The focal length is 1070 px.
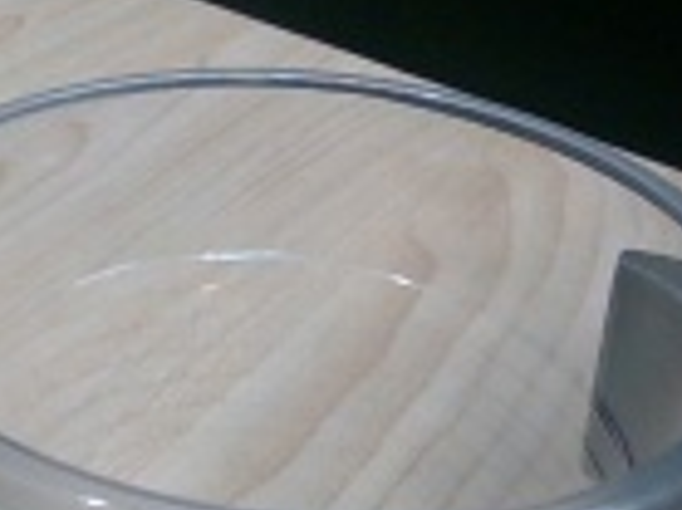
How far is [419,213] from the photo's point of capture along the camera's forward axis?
0.099 meters

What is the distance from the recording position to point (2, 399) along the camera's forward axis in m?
0.096

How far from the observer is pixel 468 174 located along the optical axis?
0.318ft

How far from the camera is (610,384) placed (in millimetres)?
96

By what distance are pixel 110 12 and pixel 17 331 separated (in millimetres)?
292

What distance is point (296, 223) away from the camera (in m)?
0.102

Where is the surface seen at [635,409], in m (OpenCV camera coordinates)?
(0.024, 0.013, 0.093)

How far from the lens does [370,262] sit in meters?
0.102

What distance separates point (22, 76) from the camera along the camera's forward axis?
31.5cm

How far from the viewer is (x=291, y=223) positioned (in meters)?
0.102

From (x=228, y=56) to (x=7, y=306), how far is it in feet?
0.881

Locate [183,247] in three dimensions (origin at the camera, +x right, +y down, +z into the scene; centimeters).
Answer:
(-1.5, -0.1, 10.2)

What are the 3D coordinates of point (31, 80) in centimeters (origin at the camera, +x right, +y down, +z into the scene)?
(-9.4, -5.3, 31.4)

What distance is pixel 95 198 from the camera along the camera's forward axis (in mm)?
96
